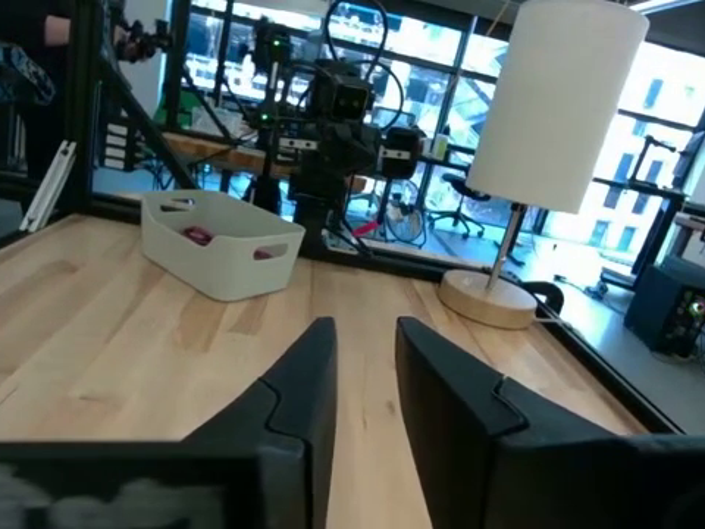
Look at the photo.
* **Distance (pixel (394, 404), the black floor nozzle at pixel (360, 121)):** no black floor nozzle visible
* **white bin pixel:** (223, 241)
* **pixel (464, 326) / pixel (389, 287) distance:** 132 mm
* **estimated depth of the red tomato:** no red tomato visible
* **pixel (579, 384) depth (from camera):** 562 mm
